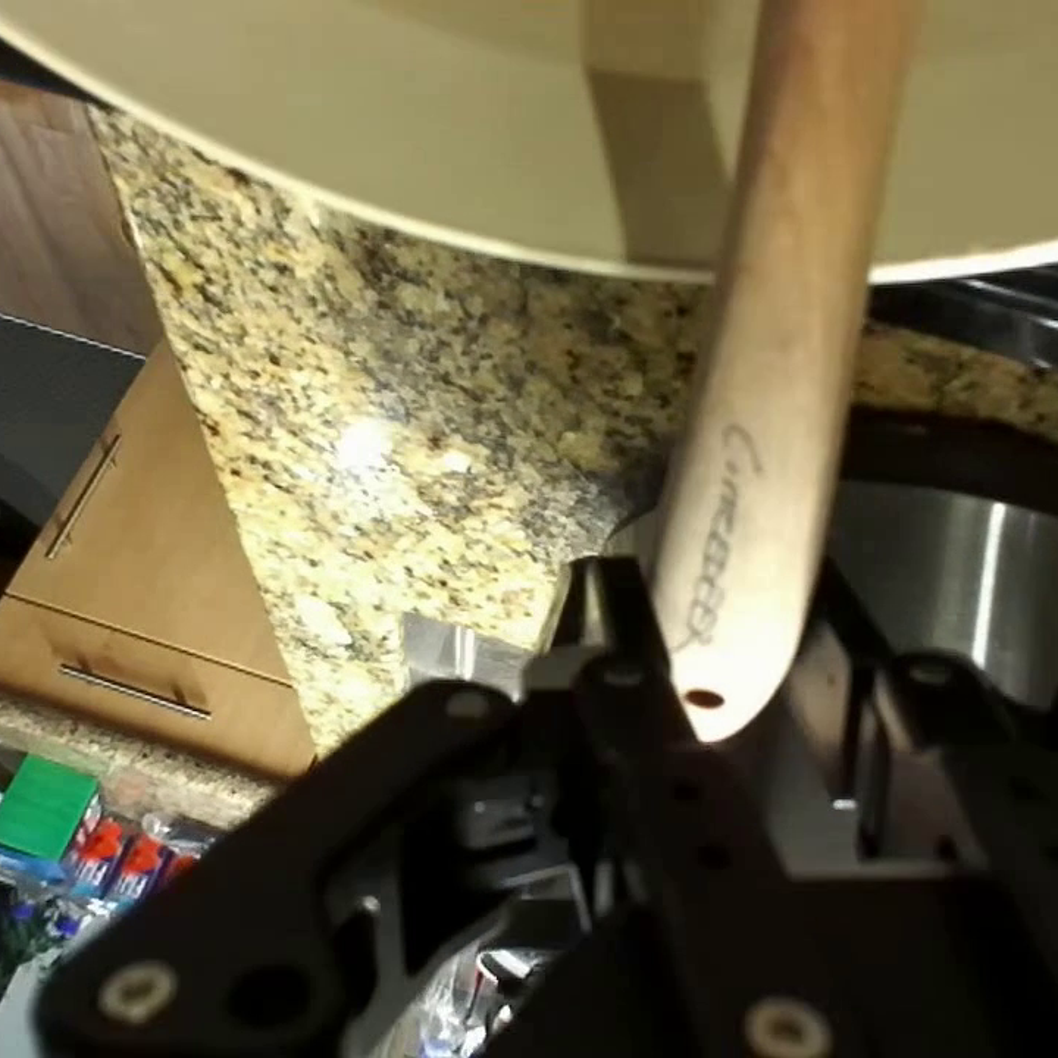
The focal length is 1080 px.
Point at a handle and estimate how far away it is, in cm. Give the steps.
Pixel: (747, 504)
Endpoints: (710, 352), (850, 377)
Apparent span = sqrt((850 - 710)^2 + (377 - 352)^2) = 142 px
Actual span: about 1.9 cm
Distance from the camera = focal length * actual span / apparent span = 1080 * 1.9 / 142 = 14.5 cm
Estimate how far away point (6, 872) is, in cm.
155.8
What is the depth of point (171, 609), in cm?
141.4
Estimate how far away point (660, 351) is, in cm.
36.5
